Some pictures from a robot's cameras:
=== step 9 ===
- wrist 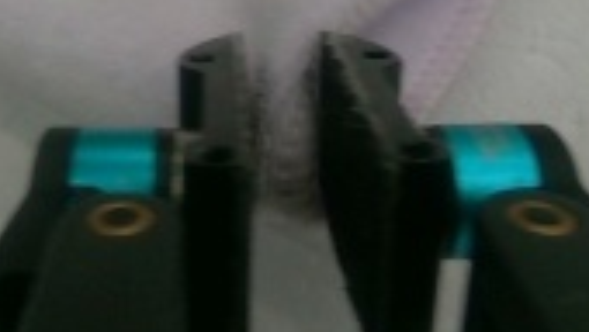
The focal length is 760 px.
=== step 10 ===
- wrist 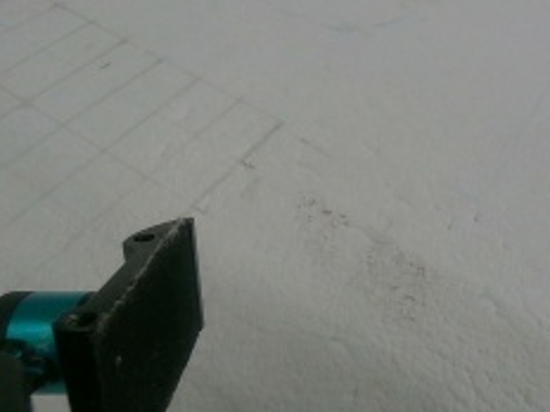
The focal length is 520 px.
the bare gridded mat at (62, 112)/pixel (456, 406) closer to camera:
pixel (456, 406)
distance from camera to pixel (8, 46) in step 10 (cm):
21.3
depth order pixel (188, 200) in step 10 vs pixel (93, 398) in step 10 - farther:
pixel (188, 200) in step 10
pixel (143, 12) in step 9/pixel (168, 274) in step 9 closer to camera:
pixel (168, 274) in step 9
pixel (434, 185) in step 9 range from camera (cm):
7.7
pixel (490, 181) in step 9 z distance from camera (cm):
8.0
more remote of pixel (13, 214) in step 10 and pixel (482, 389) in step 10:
pixel (13, 214) in step 10
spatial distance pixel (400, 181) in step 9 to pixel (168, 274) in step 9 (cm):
2.6
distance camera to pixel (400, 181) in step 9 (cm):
7.6
